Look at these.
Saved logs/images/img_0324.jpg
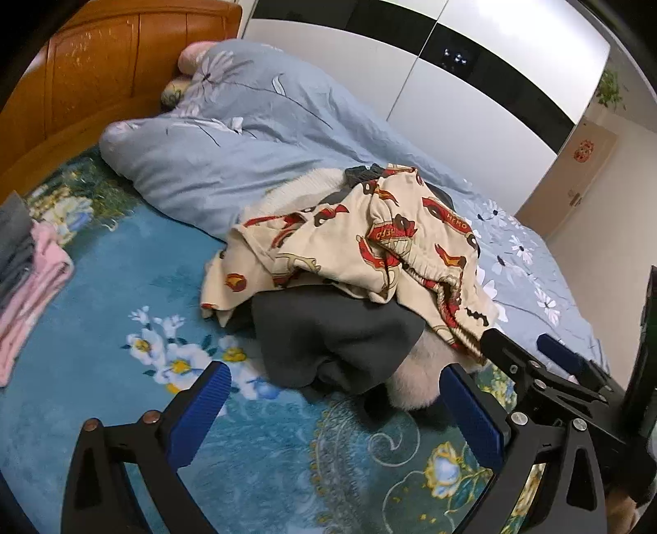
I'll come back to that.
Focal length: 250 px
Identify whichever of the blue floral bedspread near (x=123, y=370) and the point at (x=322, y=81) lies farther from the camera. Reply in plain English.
Between the point at (x=322, y=81) and the blue floral bedspread near (x=123, y=370), the one that lies farther from the camera is the point at (x=322, y=81).

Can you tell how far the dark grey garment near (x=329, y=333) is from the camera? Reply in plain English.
Relative to the camera, the dark grey garment near (x=329, y=333) sits at a depth of 24.4 cm.

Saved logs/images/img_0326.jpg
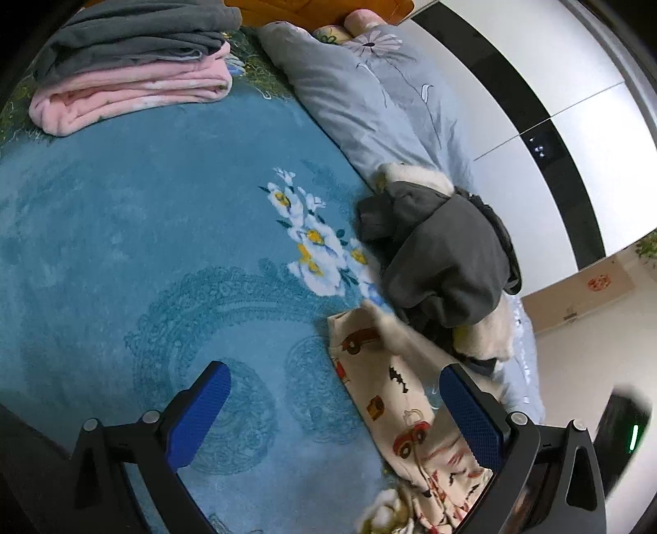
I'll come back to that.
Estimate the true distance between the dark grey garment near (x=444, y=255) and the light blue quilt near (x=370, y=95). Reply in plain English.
Measured point to point, the dark grey garment near (x=444, y=255) and the light blue quilt near (x=370, y=95) are 38.7 cm apart.

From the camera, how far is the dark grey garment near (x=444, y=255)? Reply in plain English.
Looking through the camera, the dark grey garment near (x=444, y=255) is about 31.4 cm away.

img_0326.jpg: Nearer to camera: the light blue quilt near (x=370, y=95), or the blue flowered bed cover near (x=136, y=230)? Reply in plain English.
The light blue quilt near (x=370, y=95) and the blue flowered bed cover near (x=136, y=230) differ in depth, and the closer of them is the blue flowered bed cover.

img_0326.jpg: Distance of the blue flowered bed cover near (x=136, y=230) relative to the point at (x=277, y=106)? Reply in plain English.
A string stretched from the point at (x=277, y=106) to the blue flowered bed cover near (x=136, y=230) would measure 36.3 cm.

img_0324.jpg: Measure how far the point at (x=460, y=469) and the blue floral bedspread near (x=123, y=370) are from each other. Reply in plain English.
In the real scene, the point at (x=460, y=469) and the blue floral bedspread near (x=123, y=370) are separated by 49.0 cm, point to point.

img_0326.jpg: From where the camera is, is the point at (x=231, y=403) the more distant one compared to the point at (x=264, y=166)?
No.

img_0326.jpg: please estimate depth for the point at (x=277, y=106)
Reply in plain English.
The range from the camera to the point at (x=277, y=106) is 38.5 cm.

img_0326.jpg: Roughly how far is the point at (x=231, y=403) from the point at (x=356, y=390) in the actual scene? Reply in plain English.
The distance from the point at (x=231, y=403) to the point at (x=356, y=390) is 13.3 cm.

